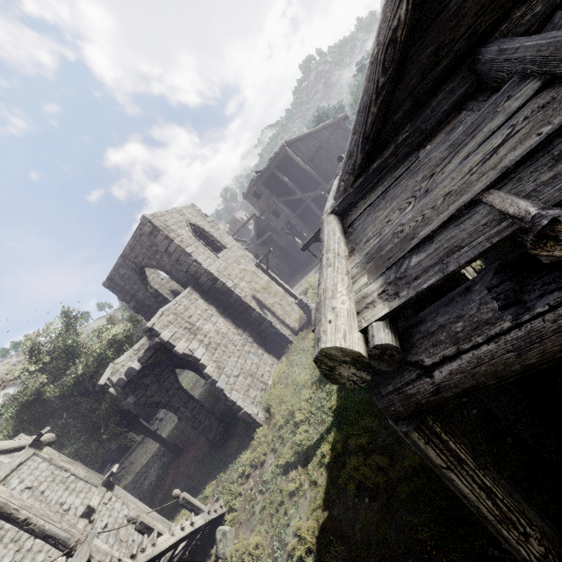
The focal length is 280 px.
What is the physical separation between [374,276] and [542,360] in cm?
114

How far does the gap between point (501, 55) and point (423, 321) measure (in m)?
2.28

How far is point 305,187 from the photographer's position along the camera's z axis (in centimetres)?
3100

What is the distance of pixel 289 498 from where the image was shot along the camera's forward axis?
8.78 m

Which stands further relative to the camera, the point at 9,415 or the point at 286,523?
the point at 9,415

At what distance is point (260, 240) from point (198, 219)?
12437 mm

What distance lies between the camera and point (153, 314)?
1834cm

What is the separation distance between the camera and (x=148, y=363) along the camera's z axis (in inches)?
584

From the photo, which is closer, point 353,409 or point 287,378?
point 353,409

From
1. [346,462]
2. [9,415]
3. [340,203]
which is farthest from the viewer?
[9,415]

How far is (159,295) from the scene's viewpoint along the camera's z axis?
17.8 metres

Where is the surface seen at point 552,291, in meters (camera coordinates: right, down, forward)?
(1.39, 0.06, 1.44)

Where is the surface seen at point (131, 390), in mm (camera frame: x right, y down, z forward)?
(-7093, 5179, 13312)

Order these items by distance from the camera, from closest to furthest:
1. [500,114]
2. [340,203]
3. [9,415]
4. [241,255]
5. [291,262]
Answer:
[500,114]
[340,203]
[9,415]
[241,255]
[291,262]

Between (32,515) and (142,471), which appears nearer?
(32,515)

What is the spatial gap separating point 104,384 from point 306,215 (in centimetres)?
2530

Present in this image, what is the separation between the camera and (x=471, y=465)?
2193 mm

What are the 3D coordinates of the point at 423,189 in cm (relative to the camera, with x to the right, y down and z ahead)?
(121, -78, 238)

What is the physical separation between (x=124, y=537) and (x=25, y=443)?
188 inches

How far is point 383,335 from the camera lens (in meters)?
1.91

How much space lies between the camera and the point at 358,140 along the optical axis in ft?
10.8

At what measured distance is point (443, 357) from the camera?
177 centimetres

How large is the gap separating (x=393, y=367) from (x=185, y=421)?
49.0 ft
